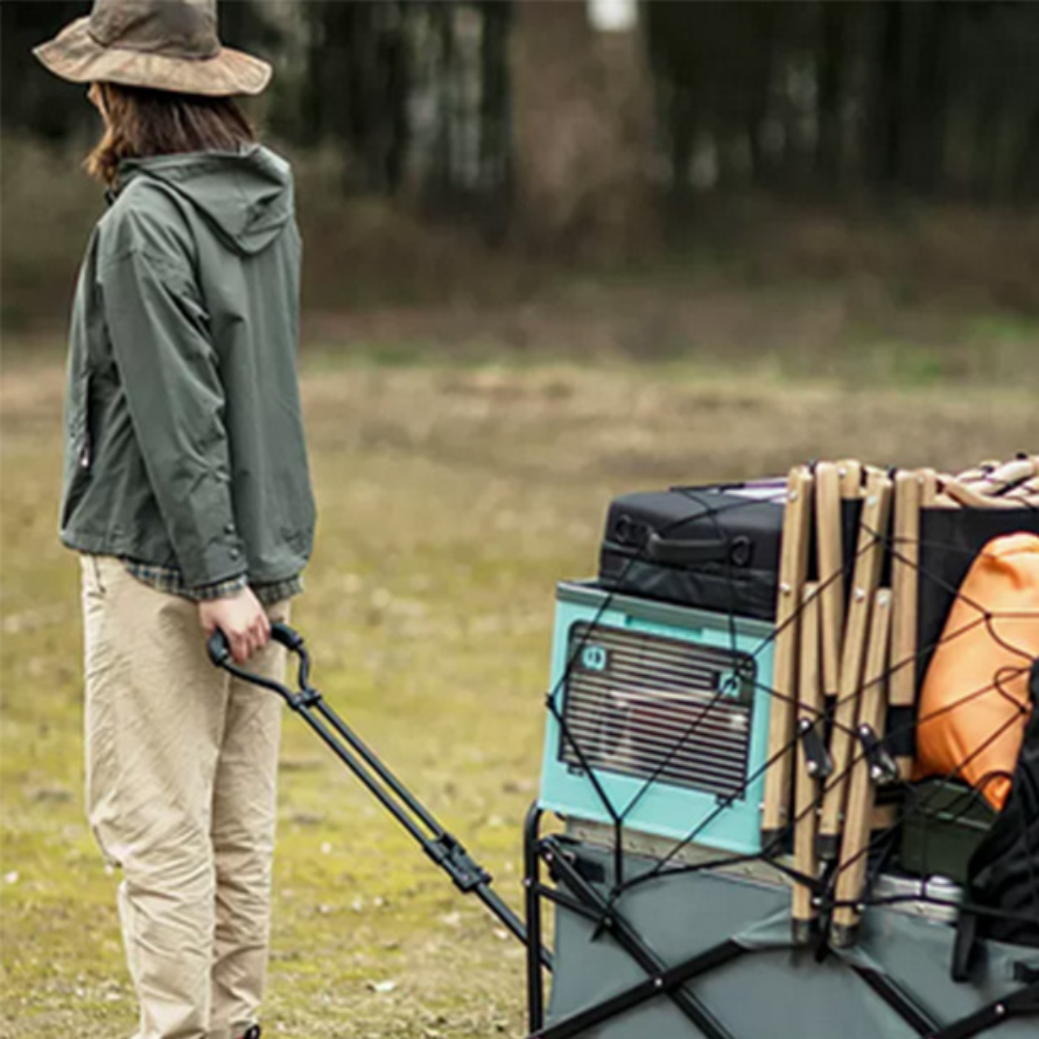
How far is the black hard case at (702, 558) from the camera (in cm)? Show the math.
Opposite edges: (599, 548), (781, 548)
Actual size ≈ 30.4 cm
Size in the image = 781 − 599 = 182 px
Focal length ≈ 4790 px
Distance from the camera = focal length × actual size / size in the image = 4790 × 30.4 / 182 = 800.1 cm
